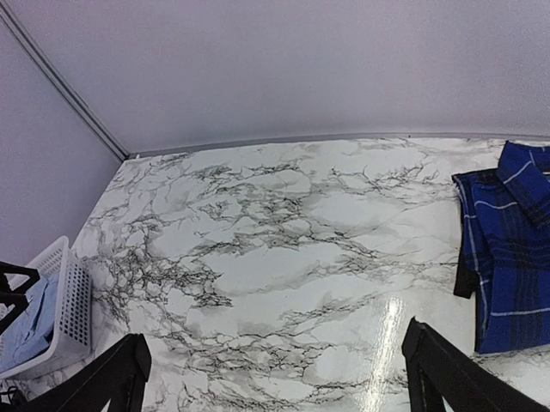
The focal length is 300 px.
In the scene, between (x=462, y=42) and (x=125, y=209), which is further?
(x=125, y=209)

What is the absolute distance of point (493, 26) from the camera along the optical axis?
0.868 feet

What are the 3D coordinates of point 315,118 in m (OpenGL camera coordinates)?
(0.088, 0.159, -0.527)

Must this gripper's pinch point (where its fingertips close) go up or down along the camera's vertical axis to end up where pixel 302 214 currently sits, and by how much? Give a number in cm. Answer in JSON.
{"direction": "up", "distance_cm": 3.6}

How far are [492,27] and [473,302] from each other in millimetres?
356

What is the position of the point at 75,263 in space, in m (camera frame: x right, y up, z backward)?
(-0.382, -0.117, -0.494)

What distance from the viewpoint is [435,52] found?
33.9 cm

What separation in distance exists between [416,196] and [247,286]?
270mm

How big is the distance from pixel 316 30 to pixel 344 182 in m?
0.237

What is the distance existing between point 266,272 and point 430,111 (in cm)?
36.7

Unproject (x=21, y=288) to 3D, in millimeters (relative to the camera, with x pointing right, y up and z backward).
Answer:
(-345, -119, -303)

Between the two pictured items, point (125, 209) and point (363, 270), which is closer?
point (363, 270)

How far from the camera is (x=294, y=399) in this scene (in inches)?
11.24

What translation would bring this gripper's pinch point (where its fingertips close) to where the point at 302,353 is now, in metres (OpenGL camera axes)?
(0.039, -0.125, -0.225)

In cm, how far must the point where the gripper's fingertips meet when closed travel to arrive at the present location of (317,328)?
26.2

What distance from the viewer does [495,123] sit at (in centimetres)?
38.0

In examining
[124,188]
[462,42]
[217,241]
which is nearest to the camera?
[462,42]

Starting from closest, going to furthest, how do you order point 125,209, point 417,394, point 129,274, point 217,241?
point 417,394
point 217,241
point 129,274
point 125,209

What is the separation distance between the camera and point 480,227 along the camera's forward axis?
26.3cm

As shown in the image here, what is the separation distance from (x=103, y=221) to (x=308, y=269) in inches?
21.61

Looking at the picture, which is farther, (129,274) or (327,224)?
(129,274)

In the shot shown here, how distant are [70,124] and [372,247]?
2.749ft

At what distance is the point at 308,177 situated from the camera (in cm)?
48.6

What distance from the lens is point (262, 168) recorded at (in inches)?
21.44

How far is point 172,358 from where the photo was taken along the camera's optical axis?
37.4 centimetres

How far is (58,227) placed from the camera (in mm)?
691

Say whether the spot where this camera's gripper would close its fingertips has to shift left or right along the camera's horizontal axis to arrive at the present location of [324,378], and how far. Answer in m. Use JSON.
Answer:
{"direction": "right", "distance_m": 0.062}
